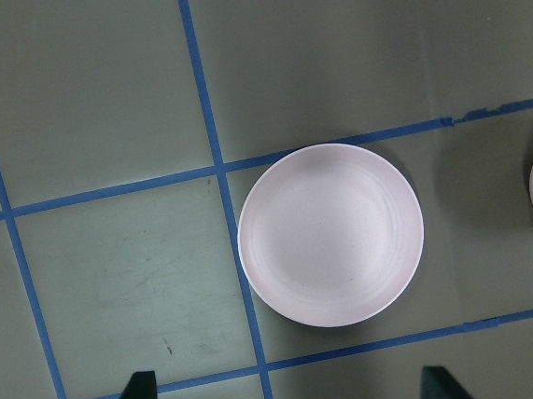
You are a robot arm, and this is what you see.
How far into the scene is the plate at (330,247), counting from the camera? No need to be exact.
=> 49 centimetres.
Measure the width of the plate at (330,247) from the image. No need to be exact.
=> 20 centimetres.
